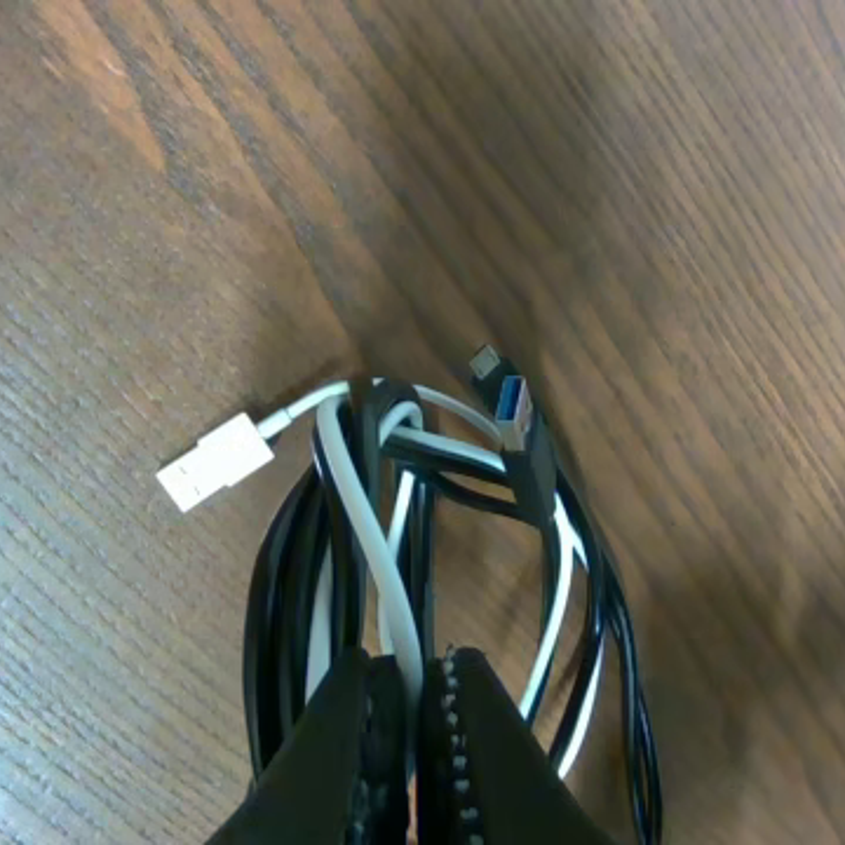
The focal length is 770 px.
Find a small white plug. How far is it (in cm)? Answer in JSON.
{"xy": [228, 456], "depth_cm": 19.1}
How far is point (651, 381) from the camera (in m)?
0.236
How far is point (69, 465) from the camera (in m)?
0.179
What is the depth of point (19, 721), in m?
0.179
